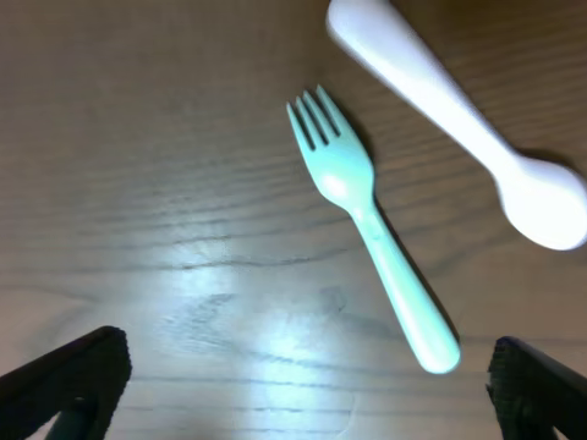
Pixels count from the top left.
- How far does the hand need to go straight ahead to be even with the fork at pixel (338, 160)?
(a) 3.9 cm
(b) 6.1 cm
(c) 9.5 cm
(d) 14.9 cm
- (c)
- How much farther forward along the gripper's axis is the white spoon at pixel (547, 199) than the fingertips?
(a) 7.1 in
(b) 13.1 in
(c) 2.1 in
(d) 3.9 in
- (d)
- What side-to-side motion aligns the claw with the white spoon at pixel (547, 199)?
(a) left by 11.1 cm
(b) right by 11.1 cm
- (b)
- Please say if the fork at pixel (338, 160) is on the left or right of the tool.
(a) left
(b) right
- (b)
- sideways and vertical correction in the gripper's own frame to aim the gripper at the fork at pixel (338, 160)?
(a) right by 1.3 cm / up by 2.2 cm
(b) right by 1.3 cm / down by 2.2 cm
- (a)
